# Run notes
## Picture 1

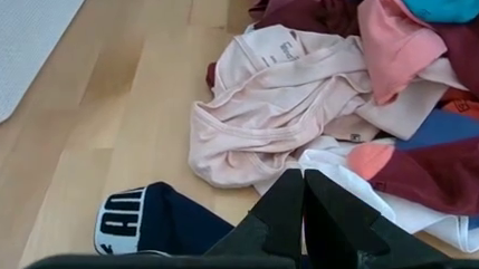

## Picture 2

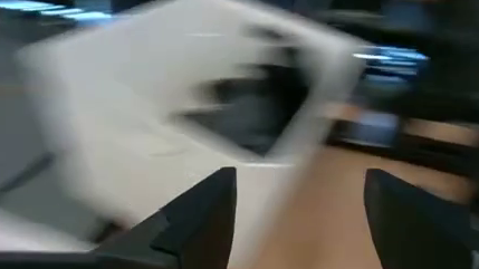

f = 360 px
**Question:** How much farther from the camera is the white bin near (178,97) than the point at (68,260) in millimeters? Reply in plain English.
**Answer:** by 589 mm

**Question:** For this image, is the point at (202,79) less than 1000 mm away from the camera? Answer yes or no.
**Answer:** yes

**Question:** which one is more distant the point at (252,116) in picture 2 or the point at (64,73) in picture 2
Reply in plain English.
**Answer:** The point at (252,116) in picture 2 is the farther one.

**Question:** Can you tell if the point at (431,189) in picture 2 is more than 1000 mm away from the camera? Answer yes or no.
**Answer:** no

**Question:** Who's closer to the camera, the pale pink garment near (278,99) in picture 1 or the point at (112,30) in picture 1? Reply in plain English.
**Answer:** The pale pink garment near (278,99) in picture 1 is closer to the camera.

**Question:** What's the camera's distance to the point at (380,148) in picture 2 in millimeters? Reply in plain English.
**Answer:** 653 mm.

